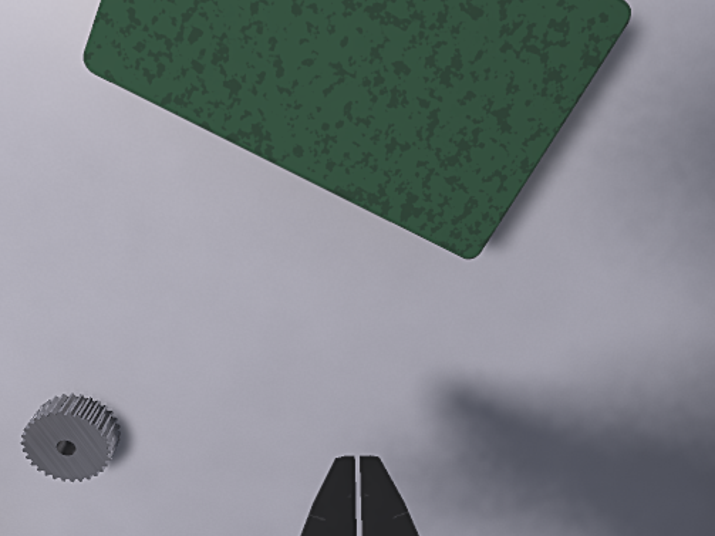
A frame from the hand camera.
**Question:** Which object lies further away from the lens, the gear seen at (71, 438) or the sponge seen at (366, 63)? Use a full sentence.
**Answer:** Between the gear seen at (71, 438) and the sponge seen at (366, 63), the greater distance from the camera belongs to the gear.

**Question:** Relative to the camera, is the spot at pixel (491, 202) farther off than the spot at pixel (246, 376)? Reply YES or NO.
**Answer:** NO

**Question:** what is distance of the spot at pixel (236, 204) to the camera
[centimeters] Use a full sentence.
**Answer:** The spot at pixel (236, 204) lies at roughly 17.4 cm from the camera.

